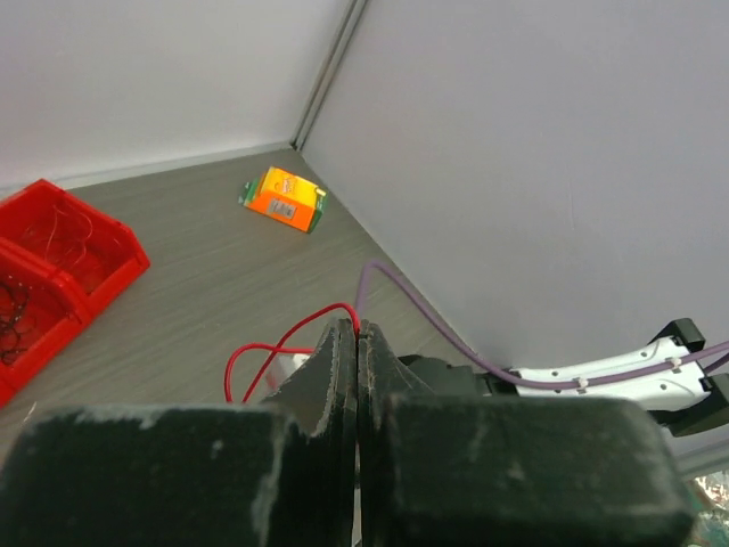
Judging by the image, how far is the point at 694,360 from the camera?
1.408ft

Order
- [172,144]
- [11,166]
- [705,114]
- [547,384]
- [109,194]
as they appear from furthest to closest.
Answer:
1. [172,144]
2. [109,194]
3. [11,166]
4. [705,114]
5. [547,384]

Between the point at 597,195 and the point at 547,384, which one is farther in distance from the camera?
the point at 597,195

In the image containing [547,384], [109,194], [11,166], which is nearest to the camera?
[547,384]

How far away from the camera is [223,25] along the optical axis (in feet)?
2.401

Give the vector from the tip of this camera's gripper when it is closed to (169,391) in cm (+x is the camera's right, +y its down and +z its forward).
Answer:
(-26.4, 13.9, 45.6)

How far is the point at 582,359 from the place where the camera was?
0.820 m

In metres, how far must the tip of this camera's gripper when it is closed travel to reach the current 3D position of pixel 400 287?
0.801

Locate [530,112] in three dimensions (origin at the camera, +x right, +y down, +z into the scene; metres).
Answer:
(0.274, -0.273, 0.741)

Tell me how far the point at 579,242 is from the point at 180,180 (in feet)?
2.412

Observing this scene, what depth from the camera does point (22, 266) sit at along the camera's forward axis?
0.550 meters

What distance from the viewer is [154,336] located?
25.28 inches

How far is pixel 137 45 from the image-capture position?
2.156ft

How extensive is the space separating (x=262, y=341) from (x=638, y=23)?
71.5 cm

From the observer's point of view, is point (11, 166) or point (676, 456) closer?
point (11, 166)

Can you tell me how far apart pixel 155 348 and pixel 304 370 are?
24.12 inches

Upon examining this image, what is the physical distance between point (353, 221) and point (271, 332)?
37.1 cm

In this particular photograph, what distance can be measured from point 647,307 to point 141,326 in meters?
0.786

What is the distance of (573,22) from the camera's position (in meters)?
0.659

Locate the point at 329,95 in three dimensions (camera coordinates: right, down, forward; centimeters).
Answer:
(-8.1, -40.9, 100.8)

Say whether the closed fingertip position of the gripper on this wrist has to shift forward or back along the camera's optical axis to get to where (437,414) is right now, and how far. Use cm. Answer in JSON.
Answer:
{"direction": "back", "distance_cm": 11.5}

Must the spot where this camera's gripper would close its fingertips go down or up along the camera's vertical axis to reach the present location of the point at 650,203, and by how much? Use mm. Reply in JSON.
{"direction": "up", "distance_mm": 128}

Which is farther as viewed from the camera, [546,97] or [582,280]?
[582,280]

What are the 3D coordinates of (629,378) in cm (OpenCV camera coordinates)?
(25.2, 9.8, 42.4)

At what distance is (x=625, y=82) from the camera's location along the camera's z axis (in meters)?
0.642

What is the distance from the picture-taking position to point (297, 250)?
877mm

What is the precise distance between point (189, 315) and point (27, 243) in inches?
9.56
